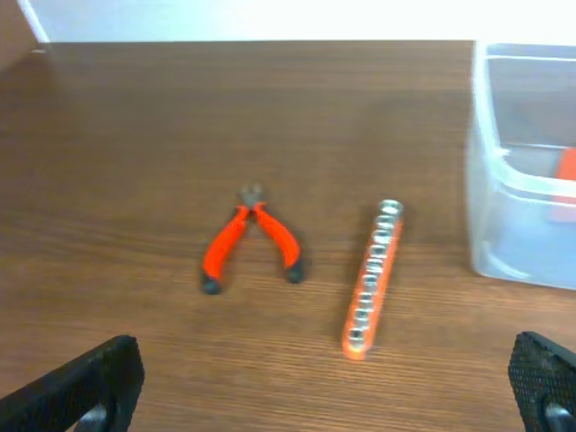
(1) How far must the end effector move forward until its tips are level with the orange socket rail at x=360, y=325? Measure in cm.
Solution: 11.5 cm
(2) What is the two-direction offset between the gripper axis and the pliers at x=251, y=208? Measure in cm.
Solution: 6.4 cm left / 6.3 cm down
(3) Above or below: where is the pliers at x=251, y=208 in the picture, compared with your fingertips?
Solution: above
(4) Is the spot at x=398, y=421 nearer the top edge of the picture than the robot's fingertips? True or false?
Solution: false
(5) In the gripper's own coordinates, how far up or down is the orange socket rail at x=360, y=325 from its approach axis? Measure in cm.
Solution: 9.3 cm down
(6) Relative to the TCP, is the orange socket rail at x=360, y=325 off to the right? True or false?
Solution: true
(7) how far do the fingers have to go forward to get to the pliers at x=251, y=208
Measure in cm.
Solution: 22.3 cm
